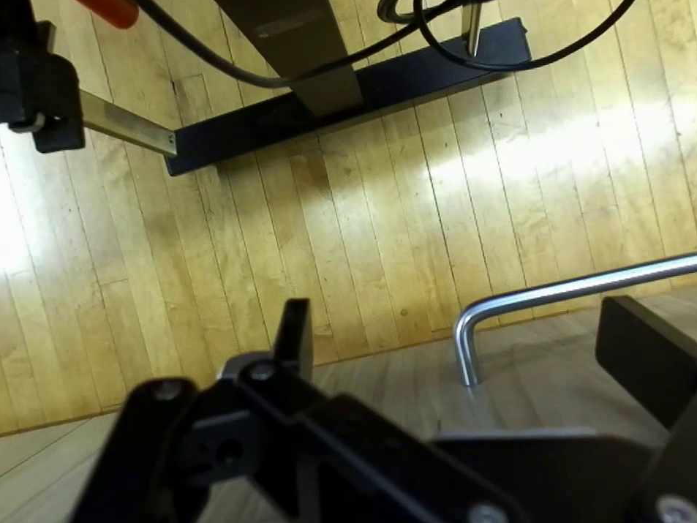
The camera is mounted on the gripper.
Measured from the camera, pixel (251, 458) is 11.0 centimetres away.
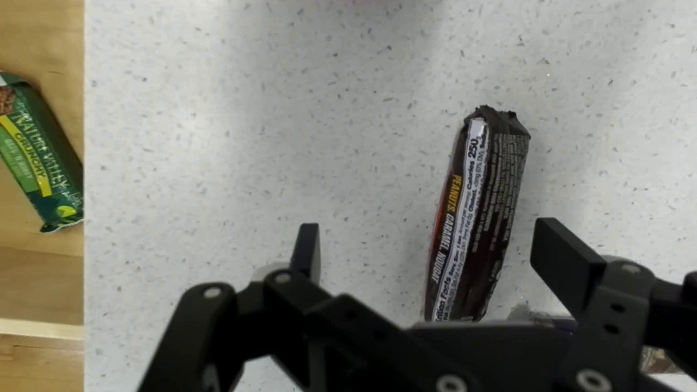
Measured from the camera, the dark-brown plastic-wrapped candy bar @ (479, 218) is 18.7 centimetres away.
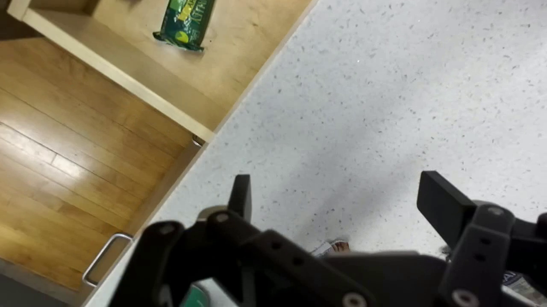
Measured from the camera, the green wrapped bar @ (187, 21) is 32.7 centimetres away.
